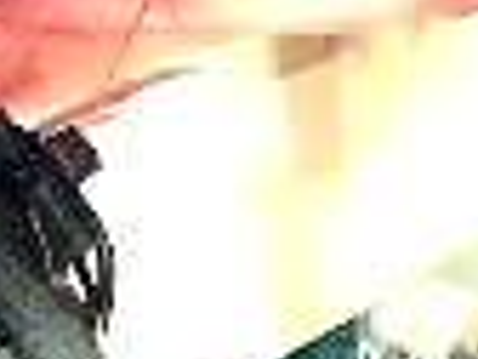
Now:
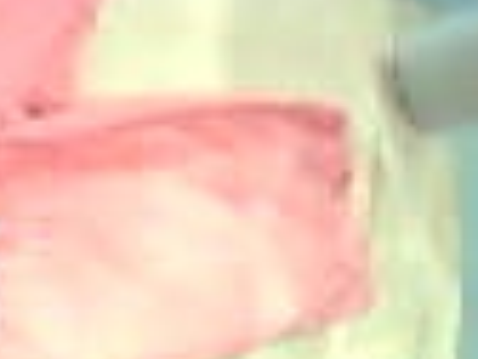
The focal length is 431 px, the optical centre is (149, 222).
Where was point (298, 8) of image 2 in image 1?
out of view
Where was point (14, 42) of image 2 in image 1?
out of view
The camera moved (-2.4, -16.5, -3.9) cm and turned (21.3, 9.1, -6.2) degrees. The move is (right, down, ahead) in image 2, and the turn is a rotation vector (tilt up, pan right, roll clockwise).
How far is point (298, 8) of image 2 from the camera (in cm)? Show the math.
Match in image 1: out of view, so can't triangulate
Depth by eye ~ 43.6 cm
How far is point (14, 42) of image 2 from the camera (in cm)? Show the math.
Match in image 1: out of view, so can't triangulate
Depth by eye ~ 27.3 cm
